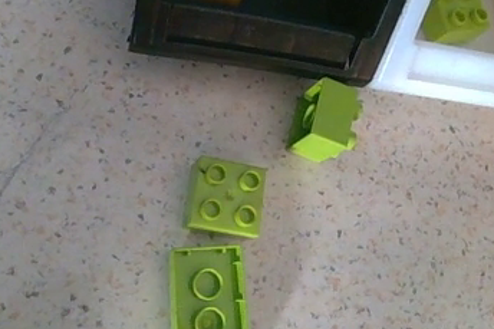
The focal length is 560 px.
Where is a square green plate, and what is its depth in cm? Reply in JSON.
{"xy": [227, 197], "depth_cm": 24.9}
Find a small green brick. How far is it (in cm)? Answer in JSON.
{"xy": [326, 119], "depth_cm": 26.3}
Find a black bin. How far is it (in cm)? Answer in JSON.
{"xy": [269, 39], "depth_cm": 26.0}
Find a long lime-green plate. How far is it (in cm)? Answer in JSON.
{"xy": [208, 326], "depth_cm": 23.8}
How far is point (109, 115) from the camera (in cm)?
26.5
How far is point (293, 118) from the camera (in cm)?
29.1
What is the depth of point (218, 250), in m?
0.249
